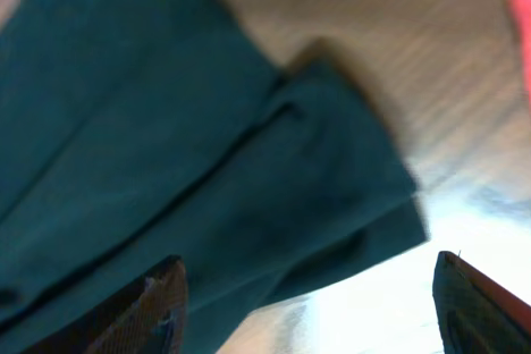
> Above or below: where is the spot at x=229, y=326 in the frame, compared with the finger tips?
Below
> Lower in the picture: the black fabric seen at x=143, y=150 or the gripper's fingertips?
The gripper's fingertips
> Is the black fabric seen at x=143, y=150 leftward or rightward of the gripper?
Left
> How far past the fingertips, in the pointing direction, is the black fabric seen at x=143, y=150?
13.4cm
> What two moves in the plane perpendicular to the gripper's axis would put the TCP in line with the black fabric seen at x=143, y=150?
Left by 10.3cm; down by 2.5cm
